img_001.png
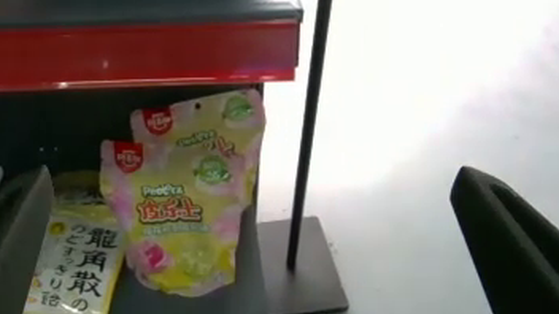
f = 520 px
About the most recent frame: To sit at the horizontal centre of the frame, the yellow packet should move right.
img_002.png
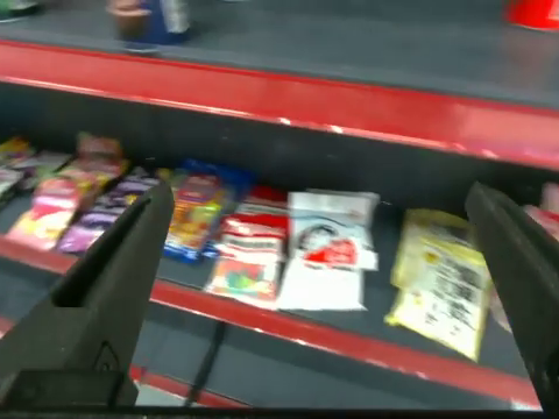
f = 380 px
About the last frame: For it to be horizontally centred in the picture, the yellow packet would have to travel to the left.
